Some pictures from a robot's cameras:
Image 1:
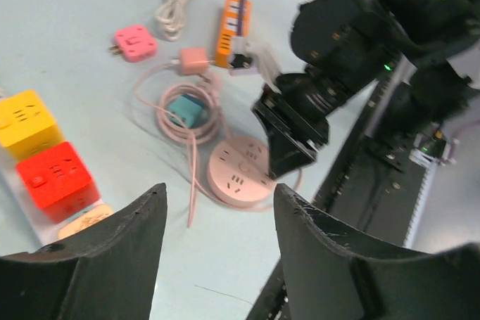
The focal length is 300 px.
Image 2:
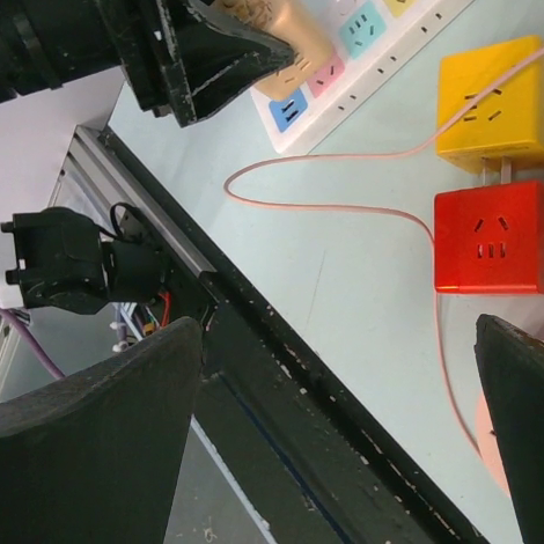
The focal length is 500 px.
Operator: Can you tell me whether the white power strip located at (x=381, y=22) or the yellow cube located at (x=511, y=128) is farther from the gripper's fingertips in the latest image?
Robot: The white power strip
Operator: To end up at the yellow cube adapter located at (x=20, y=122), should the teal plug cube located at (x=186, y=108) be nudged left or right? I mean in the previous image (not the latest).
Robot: Left
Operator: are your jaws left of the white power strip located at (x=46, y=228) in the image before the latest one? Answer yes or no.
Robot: No
